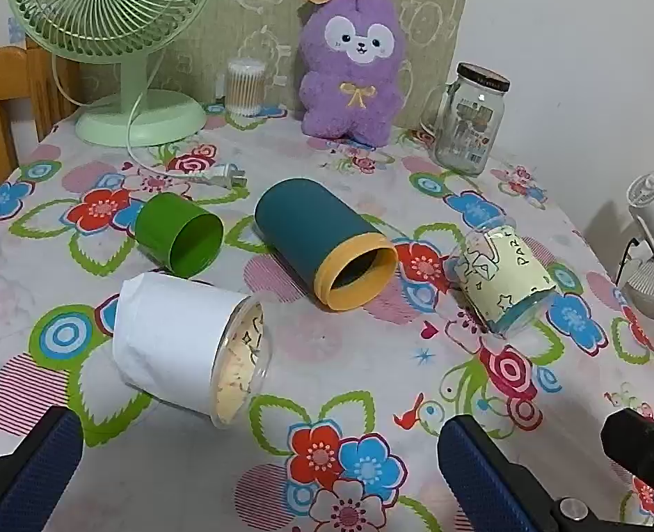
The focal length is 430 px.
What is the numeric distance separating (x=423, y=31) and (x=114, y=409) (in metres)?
0.62

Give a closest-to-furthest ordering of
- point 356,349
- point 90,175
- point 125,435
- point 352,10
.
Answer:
1. point 125,435
2. point 356,349
3. point 90,175
4. point 352,10

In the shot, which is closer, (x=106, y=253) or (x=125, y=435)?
(x=125, y=435)

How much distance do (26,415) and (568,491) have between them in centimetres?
35.1

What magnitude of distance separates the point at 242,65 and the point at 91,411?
48.9 cm

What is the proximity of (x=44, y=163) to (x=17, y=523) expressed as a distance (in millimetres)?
462

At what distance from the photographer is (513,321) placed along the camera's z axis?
0.31 metres

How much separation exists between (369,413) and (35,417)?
7.95 inches

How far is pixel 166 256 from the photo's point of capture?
0.920ft

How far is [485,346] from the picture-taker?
12.50 inches

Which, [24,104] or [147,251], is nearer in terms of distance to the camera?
[147,251]

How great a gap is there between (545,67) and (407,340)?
0.59m

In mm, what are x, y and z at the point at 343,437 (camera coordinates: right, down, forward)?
(12, 99, 235)

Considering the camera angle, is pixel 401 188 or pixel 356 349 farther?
pixel 401 188

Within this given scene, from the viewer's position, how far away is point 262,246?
0.35m

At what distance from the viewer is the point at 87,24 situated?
12.74 inches

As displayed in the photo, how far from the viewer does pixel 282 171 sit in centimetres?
46.2

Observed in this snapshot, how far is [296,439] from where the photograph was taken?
9.00 inches

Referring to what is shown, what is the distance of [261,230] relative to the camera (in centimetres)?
34.8

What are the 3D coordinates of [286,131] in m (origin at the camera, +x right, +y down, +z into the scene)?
(-0.050, -0.179, 0.552)

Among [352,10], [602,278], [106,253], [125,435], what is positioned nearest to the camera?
[125,435]

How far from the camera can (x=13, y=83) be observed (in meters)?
0.48

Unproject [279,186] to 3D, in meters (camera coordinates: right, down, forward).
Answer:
(-0.037, -0.064, 0.339)
